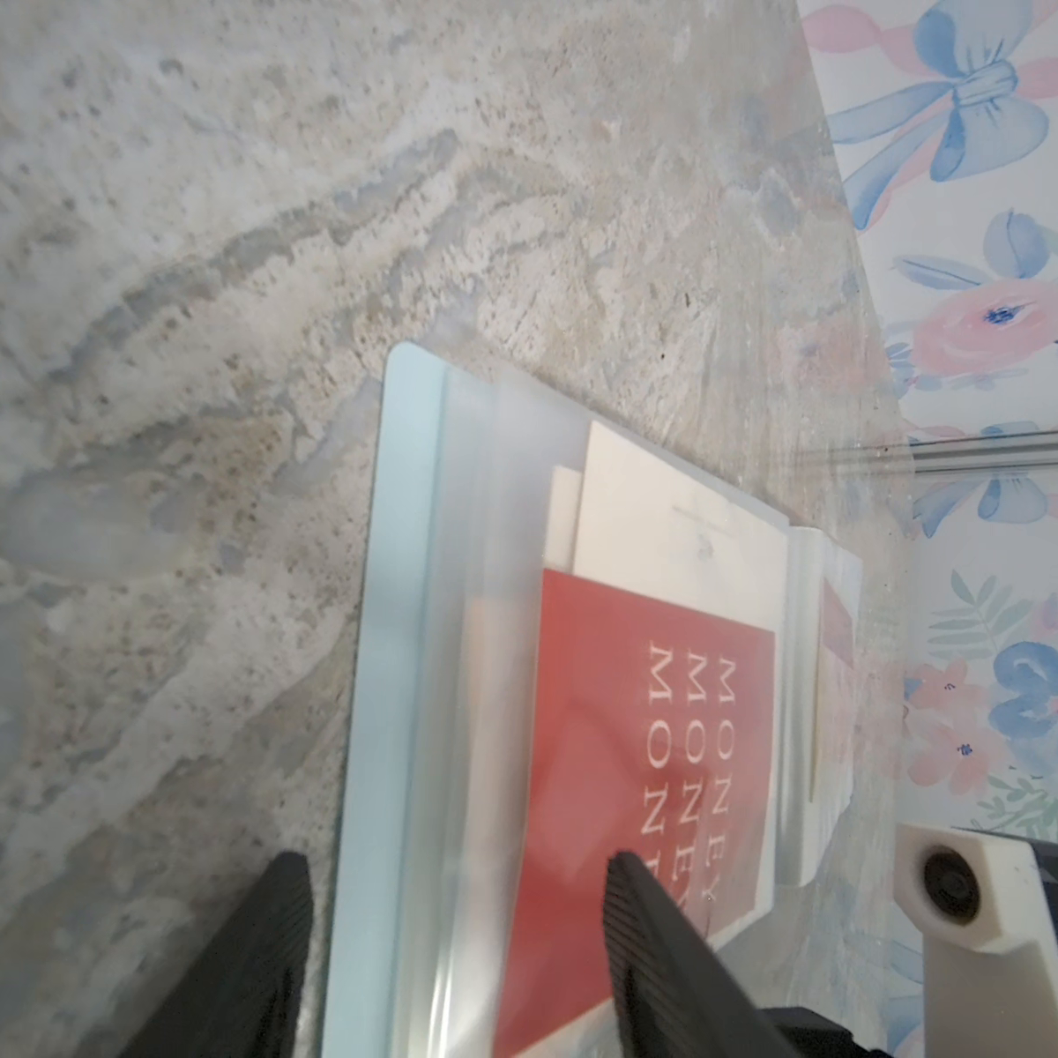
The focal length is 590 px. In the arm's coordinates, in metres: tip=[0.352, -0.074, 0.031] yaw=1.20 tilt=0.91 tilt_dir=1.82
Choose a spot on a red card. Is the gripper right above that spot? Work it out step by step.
Red card: pixel (656, 677)
Going straight down, the gripper lands at: (378, 831)
Error right in the image ≈ 0.082 m
Error up in the image ≈ 0.016 m
Image right, in the arm's axes = (cos(yaw), sin(yaw)) = (cos(1.20), sin(1.20)) = (0.362, 0.932)
Image up, in the arm's axes = (-sin(yaw), cos(yaw)) = (-0.932, 0.362)
Move = error right × image right + error up × image up = 0.082 × (0.362, 0.932) + 0.016 × (-0.932, 0.362) = (0.015, 0.082) m
Goal = tip + move = (0.352, -0.074) + (0.015, 0.082) = (0.367, 0.008) m
Distance to move = √(0.015² + 0.082²) = 0.083 m
Lined up (within 0.02 m)? 0.083 ≥ 0.02, so no
